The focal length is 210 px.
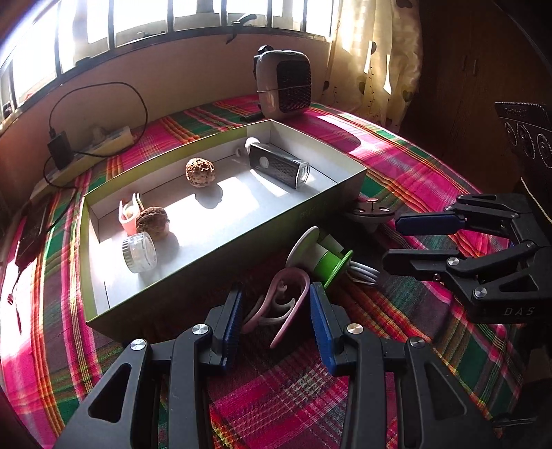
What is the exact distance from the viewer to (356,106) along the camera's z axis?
64.2cm

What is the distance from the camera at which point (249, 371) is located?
10.2cm

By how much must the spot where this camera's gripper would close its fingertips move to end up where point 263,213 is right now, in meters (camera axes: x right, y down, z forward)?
(-0.011, -0.053, 0.051)

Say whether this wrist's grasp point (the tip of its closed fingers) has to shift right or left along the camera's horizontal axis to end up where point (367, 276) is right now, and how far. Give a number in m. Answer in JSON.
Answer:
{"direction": "right", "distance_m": 0.063}

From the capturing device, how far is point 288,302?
0.407 ft

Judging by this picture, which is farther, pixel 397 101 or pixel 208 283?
pixel 397 101

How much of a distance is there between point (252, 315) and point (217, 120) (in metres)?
0.373

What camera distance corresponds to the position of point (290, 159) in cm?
18.9

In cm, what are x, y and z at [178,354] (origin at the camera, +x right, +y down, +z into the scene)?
(-3.5, 4.3, 6.1)

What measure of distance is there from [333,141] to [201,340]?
1.007 feet

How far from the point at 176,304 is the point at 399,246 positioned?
178 millimetres

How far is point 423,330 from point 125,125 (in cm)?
60.8

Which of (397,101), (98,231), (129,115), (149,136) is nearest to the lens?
(98,231)

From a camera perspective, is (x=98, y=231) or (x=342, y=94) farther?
(x=342, y=94)

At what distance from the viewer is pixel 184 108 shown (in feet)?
1.411

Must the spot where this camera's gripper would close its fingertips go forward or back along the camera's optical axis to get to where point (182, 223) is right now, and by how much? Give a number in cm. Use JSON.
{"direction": "forward", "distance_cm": 4.1}

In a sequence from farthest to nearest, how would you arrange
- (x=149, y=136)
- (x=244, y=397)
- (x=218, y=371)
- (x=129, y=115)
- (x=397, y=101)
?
1. (x=397, y=101)
2. (x=129, y=115)
3. (x=149, y=136)
4. (x=244, y=397)
5. (x=218, y=371)

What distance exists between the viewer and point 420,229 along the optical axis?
14.4 cm

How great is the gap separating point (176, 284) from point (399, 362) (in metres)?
0.114

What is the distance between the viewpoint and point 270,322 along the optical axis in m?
0.115

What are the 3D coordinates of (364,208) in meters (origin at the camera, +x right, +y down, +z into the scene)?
(0.074, -0.022, 0.168)

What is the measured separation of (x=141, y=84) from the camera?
1.034 feet

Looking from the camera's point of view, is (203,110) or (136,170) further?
(203,110)

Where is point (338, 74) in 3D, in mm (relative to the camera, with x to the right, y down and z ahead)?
(226, -581, 589)

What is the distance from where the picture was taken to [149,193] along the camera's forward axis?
0.198 m

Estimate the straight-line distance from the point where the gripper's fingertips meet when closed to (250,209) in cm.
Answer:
8.1

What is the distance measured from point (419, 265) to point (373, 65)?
785mm
